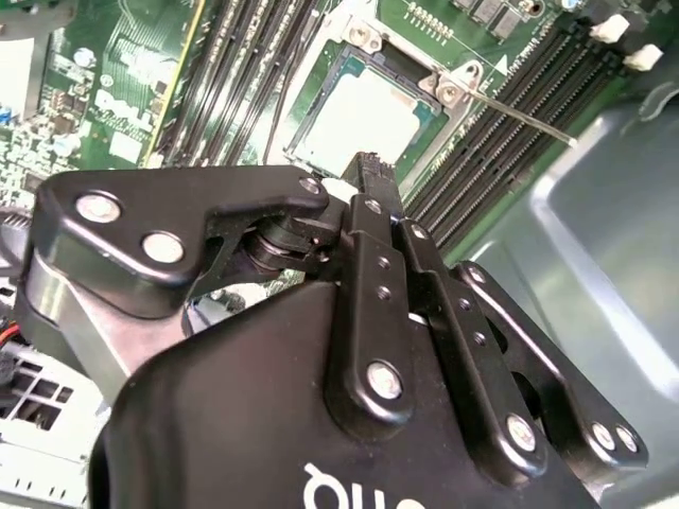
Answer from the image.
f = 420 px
Between the spot at (268, 147) and the spot at (364, 327), which is further from where the shot was taken?
Answer: the spot at (268, 147)
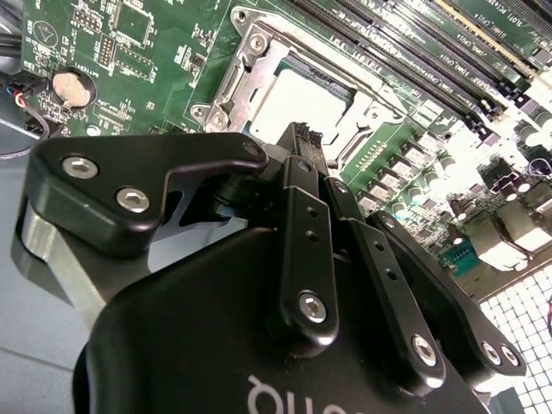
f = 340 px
Between the spot at (295, 317) and the spot at (408, 34), which is further from where the shot was taken?
Answer: the spot at (408, 34)
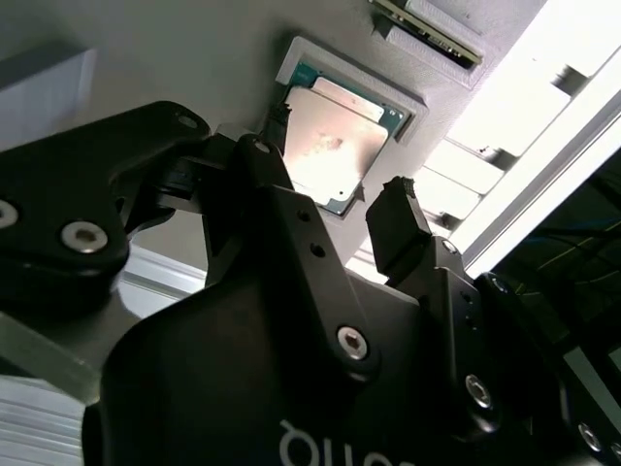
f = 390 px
Between the spot at (114, 106) and the spot at (60, 244), which is further from where the shot was taken?
Answer: the spot at (114, 106)
